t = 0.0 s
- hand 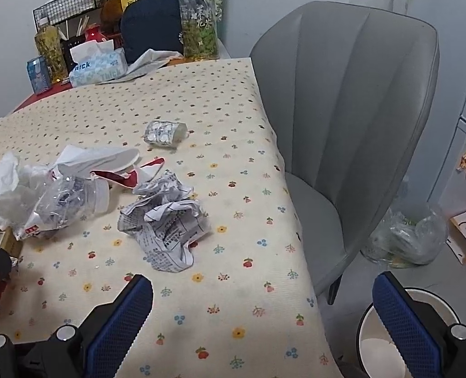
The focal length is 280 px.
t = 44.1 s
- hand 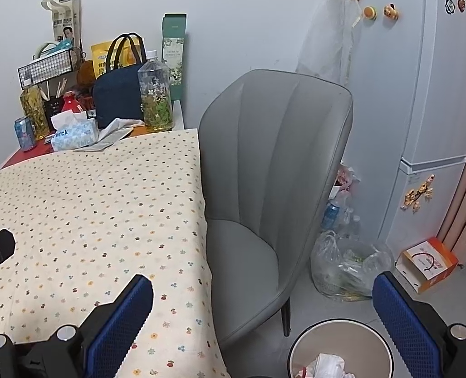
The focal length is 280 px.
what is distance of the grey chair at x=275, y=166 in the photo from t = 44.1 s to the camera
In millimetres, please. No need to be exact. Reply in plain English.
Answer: 726 millimeters, roughly.
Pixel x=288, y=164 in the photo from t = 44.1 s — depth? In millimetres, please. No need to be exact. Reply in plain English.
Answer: Somewhere near 677 millimeters.
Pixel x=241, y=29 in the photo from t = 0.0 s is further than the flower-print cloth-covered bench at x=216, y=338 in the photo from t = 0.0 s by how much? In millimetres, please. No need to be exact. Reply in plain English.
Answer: Close to 801 millimeters.
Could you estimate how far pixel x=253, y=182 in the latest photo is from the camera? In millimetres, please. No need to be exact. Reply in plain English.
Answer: Roughly 802 millimeters.
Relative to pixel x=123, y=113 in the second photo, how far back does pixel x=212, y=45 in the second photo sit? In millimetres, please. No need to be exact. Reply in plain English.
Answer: by 257 millimeters
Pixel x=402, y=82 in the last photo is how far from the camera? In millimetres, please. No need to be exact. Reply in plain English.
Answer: Around 808 millimeters.
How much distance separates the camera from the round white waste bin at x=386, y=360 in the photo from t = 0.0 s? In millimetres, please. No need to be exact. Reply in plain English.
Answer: Roughly 530 millimeters from the viewpoint.
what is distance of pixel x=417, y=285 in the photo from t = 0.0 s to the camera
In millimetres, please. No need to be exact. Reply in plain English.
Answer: The camera is 867 millimeters from pixel x=417, y=285 in the photo from t = 0.0 s.
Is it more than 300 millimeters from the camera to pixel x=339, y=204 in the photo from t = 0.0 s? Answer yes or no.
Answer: Yes.
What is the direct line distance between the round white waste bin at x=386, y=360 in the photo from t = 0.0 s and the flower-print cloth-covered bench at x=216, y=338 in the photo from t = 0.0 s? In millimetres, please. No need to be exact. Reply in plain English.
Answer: I'd say 644 millimeters.
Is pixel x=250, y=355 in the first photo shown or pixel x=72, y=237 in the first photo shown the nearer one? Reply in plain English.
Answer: Pixel x=250, y=355 in the first photo shown is nearer the lens.
